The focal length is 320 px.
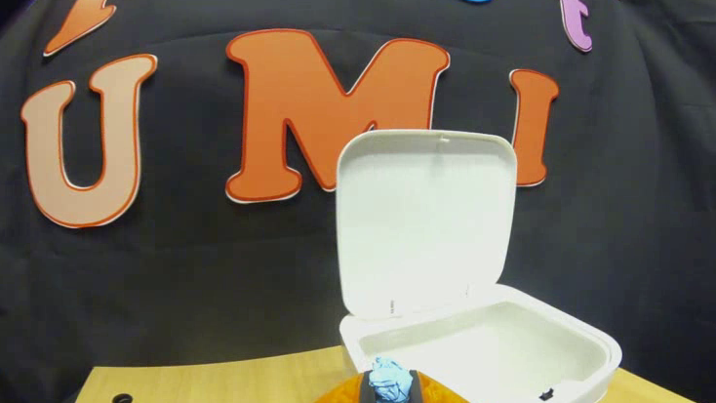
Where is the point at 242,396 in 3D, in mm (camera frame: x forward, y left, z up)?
(518, 268, -464)

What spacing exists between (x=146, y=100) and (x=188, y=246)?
304 millimetres

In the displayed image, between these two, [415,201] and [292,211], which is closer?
[415,201]

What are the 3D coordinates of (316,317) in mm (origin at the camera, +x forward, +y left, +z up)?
(640, 96, -287)

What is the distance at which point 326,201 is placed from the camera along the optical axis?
1.862ft

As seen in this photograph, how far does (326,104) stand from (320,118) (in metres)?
0.028

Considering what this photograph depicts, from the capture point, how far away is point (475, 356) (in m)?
0.353

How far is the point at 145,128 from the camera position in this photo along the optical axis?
417 millimetres

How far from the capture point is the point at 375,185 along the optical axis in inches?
11.18

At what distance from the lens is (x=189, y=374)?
56.2 cm

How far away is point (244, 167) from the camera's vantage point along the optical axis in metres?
0.498

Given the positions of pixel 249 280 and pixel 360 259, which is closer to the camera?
pixel 360 259

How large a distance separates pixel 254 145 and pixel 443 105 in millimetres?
347

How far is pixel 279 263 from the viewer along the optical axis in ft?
1.887

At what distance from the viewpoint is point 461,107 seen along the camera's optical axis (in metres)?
0.560

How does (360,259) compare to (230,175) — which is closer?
(360,259)

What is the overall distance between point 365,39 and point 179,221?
1.572 ft
